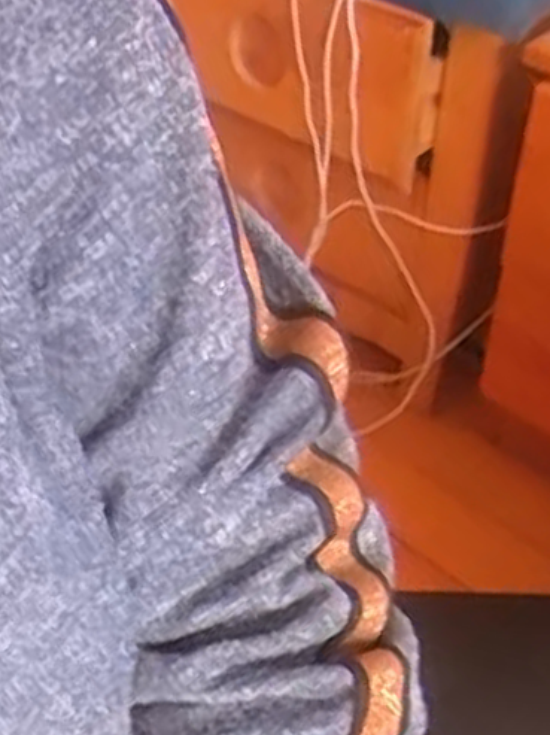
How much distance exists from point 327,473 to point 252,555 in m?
0.03

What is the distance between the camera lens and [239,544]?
276mm

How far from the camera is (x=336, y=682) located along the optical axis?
27.5 centimetres

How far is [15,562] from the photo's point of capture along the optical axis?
210 mm

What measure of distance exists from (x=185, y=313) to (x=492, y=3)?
0.76 m

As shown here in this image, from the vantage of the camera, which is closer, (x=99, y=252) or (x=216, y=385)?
(x=99, y=252)

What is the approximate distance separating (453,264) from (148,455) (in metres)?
0.87

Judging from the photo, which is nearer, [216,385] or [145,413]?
[145,413]

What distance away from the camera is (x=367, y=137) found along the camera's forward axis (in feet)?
3.34

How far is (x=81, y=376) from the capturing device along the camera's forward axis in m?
0.23

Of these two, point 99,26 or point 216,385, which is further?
point 216,385

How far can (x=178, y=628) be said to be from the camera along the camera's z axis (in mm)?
283

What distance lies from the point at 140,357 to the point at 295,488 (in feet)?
0.21

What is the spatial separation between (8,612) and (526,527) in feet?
3.16

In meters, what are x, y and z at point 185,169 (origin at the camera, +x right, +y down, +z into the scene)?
(-0.020, -0.043, 0.233)

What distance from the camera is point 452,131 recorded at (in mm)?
986

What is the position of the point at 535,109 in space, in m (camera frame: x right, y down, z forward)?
(0.213, -0.211, 0.897)

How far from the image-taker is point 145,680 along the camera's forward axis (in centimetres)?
28.0

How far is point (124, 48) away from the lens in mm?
210

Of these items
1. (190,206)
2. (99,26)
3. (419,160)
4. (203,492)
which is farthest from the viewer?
(419,160)

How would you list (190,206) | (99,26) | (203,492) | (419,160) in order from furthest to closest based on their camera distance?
(419,160)
(203,492)
(190,206)
(99,26)

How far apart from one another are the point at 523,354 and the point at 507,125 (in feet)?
0.69

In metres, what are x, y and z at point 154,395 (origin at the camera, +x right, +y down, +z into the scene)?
(-0.027, 0.006, 0.239)
